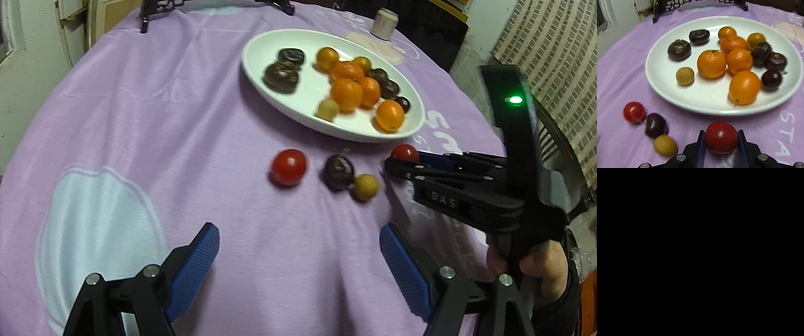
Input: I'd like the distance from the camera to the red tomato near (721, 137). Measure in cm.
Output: 9.5 centimetres
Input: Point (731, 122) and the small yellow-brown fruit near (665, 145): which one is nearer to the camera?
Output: the small yellow-brown fruit near (665, 145)
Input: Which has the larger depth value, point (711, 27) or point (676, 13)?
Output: point (676, 13)
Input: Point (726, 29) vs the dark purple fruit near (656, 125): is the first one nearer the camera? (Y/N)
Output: N
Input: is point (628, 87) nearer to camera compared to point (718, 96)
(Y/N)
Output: N
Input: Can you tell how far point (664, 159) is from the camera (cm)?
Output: 11.8 centimetres
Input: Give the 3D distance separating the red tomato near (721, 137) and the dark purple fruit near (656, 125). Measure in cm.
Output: 7.2 centimetres
